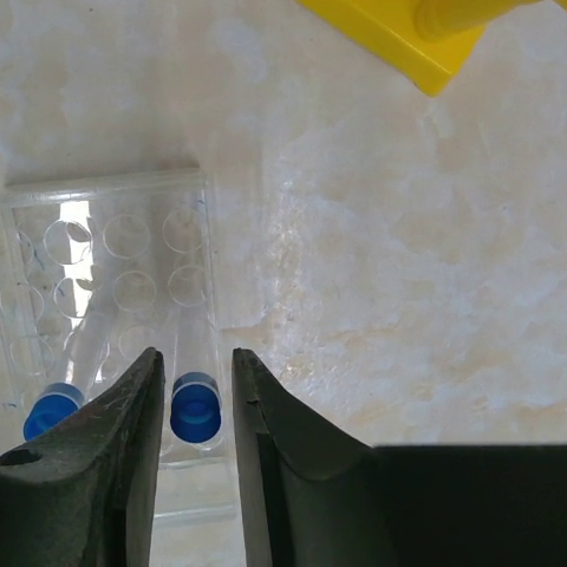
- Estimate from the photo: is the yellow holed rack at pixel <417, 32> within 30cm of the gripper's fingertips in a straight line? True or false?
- true
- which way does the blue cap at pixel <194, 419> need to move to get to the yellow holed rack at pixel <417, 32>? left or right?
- right
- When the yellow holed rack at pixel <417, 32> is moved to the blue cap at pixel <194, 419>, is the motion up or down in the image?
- down
